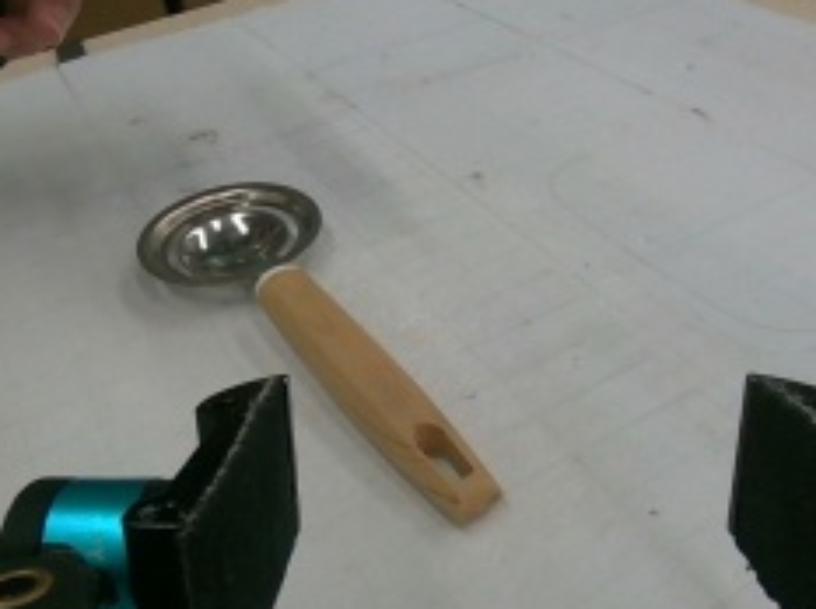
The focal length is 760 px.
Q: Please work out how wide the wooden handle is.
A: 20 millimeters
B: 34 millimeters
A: A: 20 millimeters
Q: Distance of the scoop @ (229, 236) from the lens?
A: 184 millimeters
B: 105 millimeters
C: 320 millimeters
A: C: 320 millimeters
